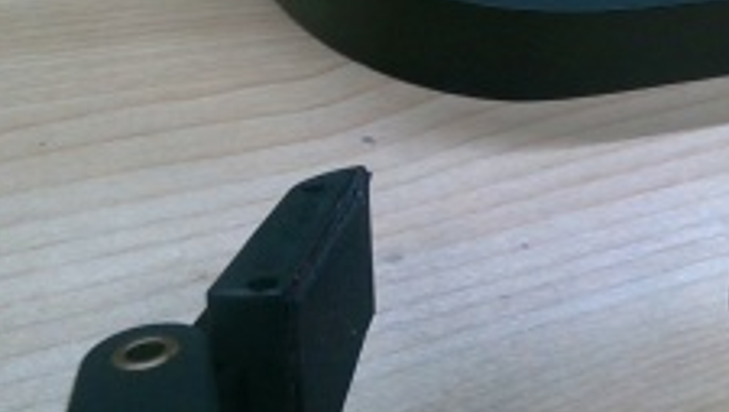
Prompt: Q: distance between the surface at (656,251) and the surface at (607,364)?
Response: ~2.9cm

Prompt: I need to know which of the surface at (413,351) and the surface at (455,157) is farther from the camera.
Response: the surface at (455,157)

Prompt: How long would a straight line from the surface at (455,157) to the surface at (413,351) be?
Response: ~4.7cm

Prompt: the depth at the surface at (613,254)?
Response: ~14.5cm

